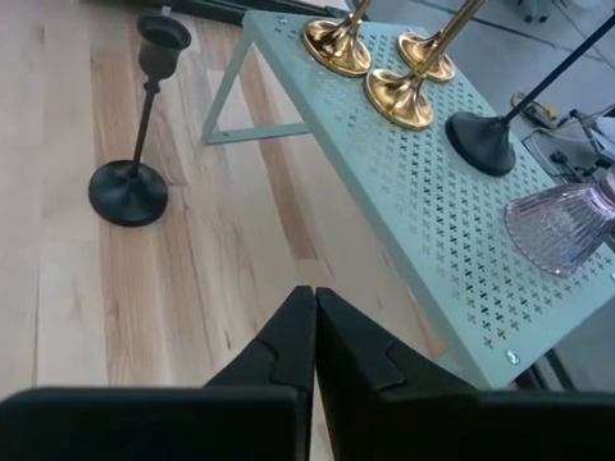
Question: How far into the scene is point x=593, y=218, counting from the camera? In inches, please. Leave out the unit.
Answer: 12.0

Question: Estimate how far from the lens point x=379, y=275 is. In inches, please. Leave out the unit.
Answer: 17.8

Question: Range to point x=222, y=302? In inches, please. Leave out the unit.
Answer: 13.9

Question: From where the camera sits, does point x=509, y=86 lie nearer than point x=249, y=71? Answer yes or no.
Answer: No

Question: Could you estimate how far point x=267, y=186 is from the camera? In inches, please. Leave out the unit.
Answer: 17.6

Question: What is the depth value of point x=304, y=379? In inches, please. Leave out the unit.
Answer: 2.4

